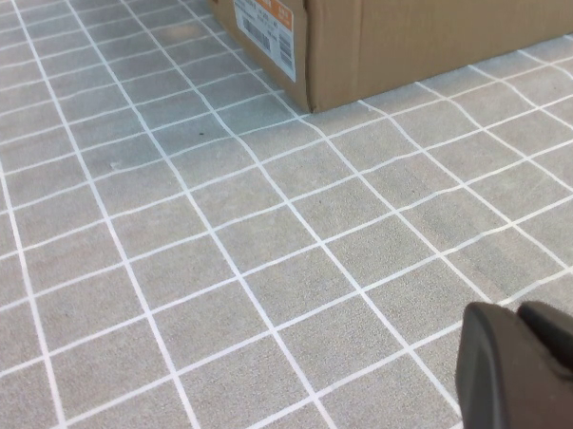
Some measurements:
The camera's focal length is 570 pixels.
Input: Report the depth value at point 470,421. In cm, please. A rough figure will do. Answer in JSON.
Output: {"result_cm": 10}
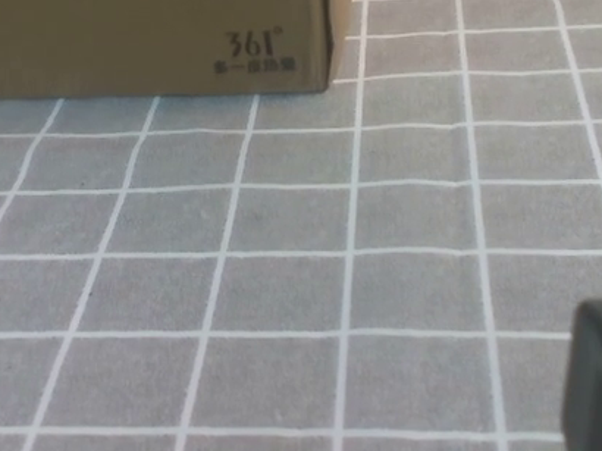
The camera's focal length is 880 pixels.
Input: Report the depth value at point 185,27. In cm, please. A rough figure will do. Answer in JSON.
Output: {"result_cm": 39}
